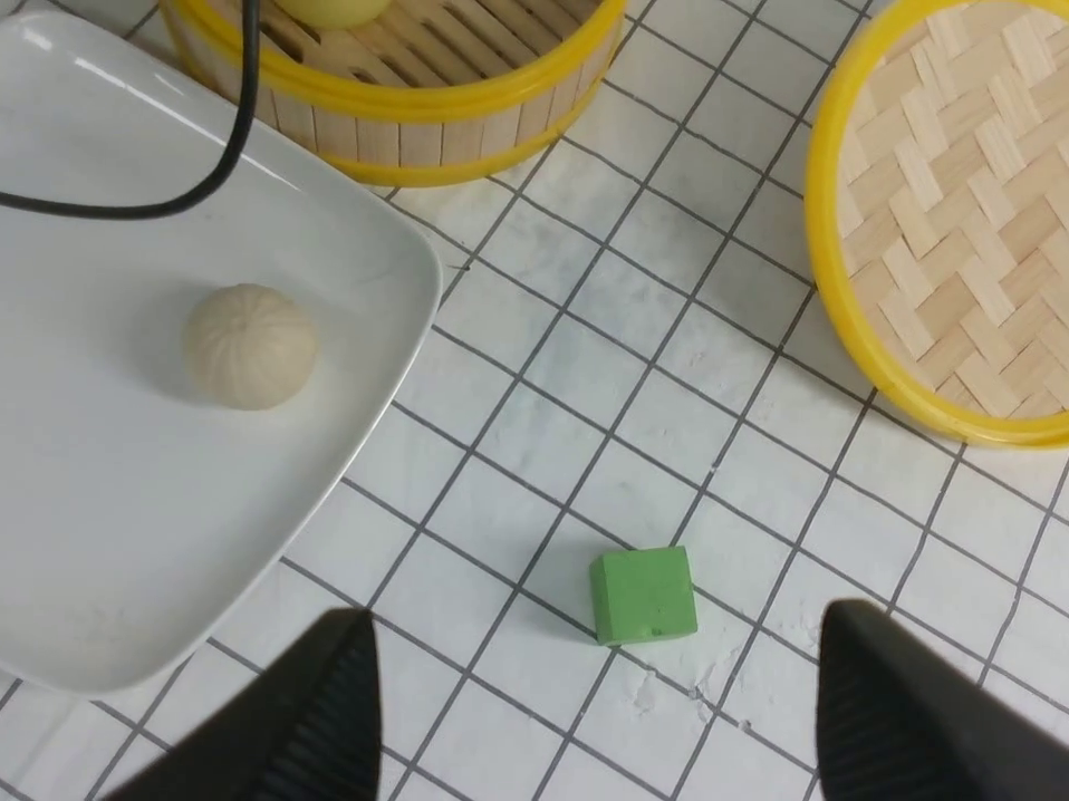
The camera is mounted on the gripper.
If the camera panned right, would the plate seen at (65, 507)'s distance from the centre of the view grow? Yes
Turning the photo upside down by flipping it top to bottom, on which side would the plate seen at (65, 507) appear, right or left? Left
